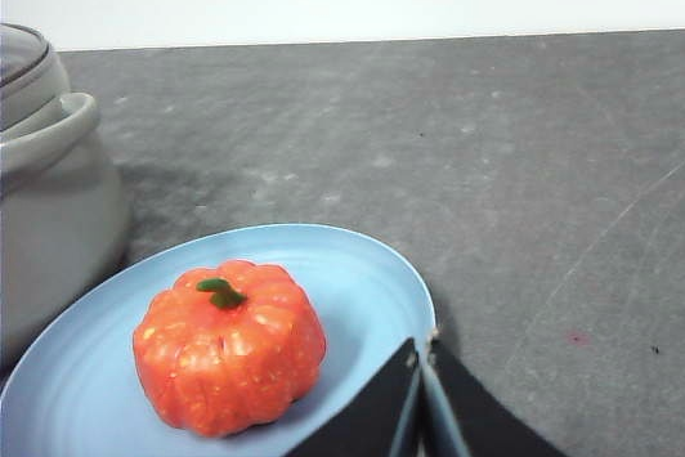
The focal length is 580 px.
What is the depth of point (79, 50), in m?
0.843
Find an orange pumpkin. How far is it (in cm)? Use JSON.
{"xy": [227, 344], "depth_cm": 23.2}
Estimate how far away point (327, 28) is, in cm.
76.5
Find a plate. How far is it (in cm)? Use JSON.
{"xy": [81, 421], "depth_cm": 27.2}
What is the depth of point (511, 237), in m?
0.367
